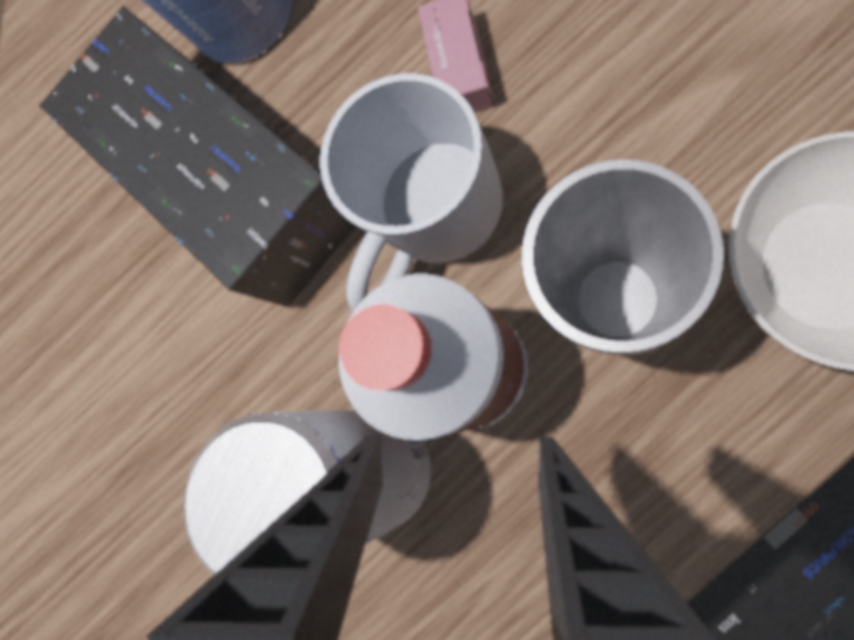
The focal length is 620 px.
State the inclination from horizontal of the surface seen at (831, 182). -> 52 degrees
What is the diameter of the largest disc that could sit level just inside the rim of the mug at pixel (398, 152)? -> 73 mm
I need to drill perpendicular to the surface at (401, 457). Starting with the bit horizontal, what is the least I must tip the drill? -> 0 degrees
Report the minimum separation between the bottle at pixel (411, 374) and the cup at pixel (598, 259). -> 20 mm
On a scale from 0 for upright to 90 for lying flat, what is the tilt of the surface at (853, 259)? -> 90 degrees
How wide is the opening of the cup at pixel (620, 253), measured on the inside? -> 66 mm
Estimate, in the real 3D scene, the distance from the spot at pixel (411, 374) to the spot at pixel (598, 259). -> 154 mm
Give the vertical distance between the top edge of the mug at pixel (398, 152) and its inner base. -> 71 mm
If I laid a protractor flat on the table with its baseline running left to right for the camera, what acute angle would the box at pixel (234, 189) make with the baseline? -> 42 degrees
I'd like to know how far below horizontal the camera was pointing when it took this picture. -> 72 degrees
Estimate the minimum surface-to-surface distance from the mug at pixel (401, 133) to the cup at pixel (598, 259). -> 42 mm
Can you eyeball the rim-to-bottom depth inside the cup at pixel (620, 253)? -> 106 mm
